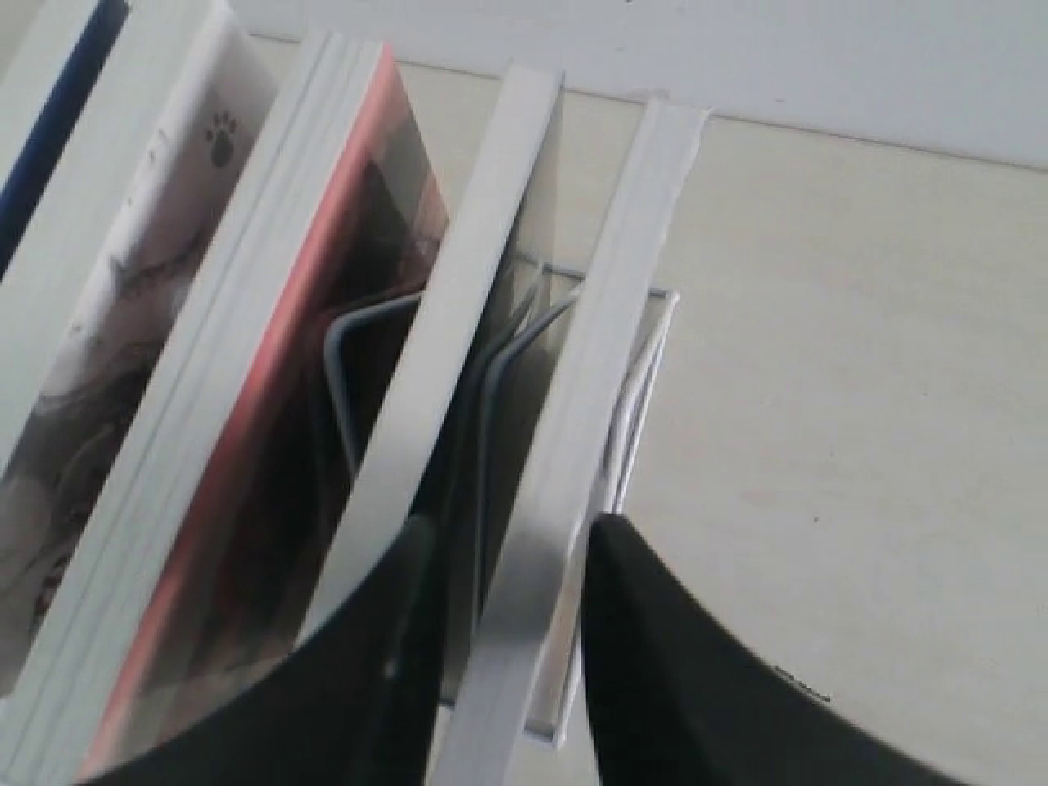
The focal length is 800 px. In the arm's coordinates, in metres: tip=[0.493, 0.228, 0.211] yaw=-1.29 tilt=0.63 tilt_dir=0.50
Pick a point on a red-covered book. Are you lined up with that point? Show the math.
Red-covered book: pixel (311, 326)
Spot straight below the gripper: (519, 573)
Gap right in the image ≈ -0.048 m
Gap up in the image ≈ 0.048 m
Image right, in the arm's axes = (cos(yaw), sin(yaw)) = (cos(-1.29), sin(-1.29)) = (0.277, -0.961)
Image up, in the arm's axes = (-sin(yaw), cos(yaw)) = (0.961, 0.277)
Move = gap right × image right + gap up × image up = -0.048 × (0.277, -0.961) + 0.048 × (0.961, 0.277) = (0.033, 0.059) m
Target = tip + move = (0.493, 0.228) + (0.033, 0.059) = (0.526, 0.287) m
Length of the move = √(0.033² + 0.059²) = 0.068 m
Lined up (within 0.02 m)? 0.068 ≥ 0.02, so no
